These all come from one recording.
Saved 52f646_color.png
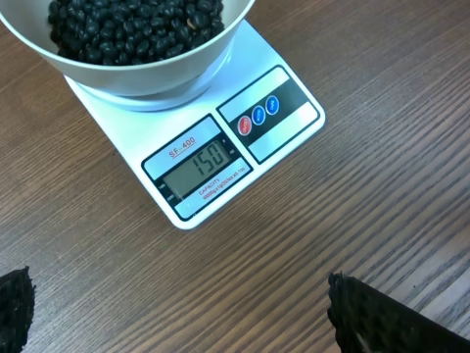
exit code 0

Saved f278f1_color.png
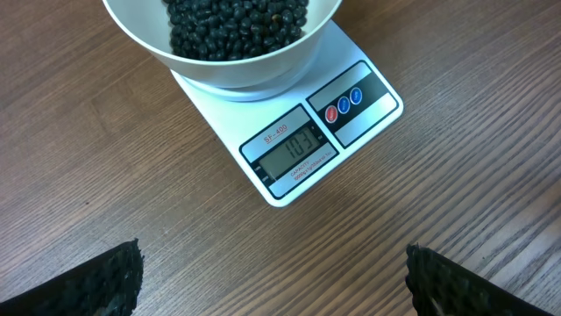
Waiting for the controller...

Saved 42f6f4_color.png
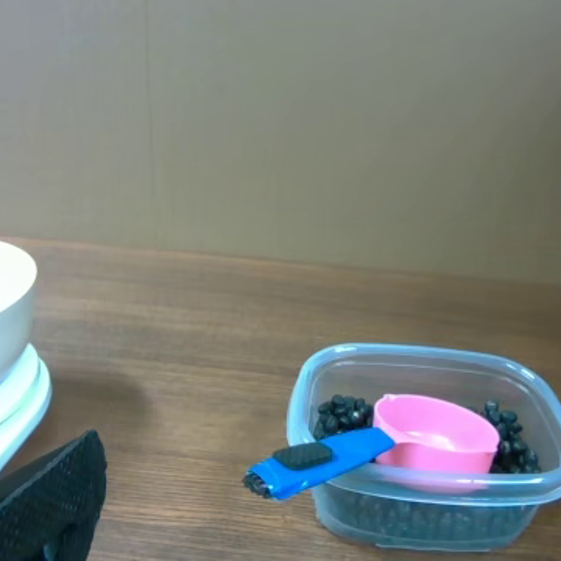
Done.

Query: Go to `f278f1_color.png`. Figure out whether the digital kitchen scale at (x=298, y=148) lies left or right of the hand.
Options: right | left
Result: right
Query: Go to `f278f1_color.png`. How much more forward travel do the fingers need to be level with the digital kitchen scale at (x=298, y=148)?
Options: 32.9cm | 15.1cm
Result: 15.1cm
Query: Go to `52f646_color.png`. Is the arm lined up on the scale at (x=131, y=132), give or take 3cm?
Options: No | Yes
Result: No
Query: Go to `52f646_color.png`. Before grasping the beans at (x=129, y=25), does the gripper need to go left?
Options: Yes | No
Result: Yes
